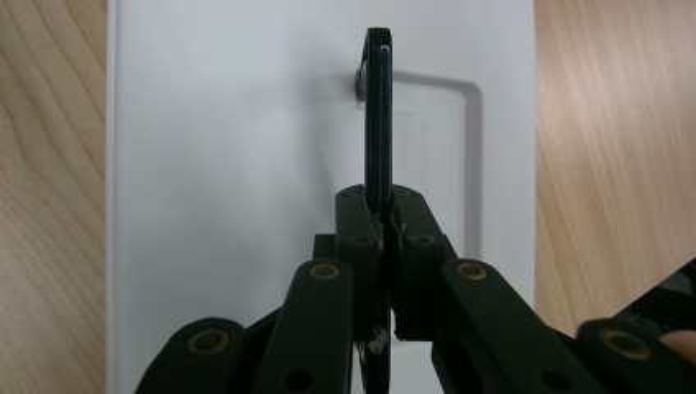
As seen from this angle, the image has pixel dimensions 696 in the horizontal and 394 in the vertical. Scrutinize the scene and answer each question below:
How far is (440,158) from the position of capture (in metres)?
0.188

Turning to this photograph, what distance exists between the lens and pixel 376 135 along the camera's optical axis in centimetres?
9.7

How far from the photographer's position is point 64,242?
13.9cm

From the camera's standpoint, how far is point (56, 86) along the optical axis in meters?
0.136

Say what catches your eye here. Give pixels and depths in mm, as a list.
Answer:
- thin black handle (378, 123): 96 mm

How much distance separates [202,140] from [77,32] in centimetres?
6.0

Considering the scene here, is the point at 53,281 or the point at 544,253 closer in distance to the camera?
the point at 53,281

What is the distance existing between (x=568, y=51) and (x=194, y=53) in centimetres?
20.8

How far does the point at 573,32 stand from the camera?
0.212 m

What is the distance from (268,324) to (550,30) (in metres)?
0.228

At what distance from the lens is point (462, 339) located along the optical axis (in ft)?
0.204

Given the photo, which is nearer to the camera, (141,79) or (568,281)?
(141,79)

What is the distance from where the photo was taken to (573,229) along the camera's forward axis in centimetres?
21.8

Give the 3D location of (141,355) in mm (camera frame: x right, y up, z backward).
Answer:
(-86, -67, -149)

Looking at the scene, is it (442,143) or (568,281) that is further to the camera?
(568,281)

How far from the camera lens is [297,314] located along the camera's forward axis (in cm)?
6.0

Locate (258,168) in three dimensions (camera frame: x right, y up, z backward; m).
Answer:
(-0.040, 0.013, -0.160)

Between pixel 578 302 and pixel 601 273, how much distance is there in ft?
0.084
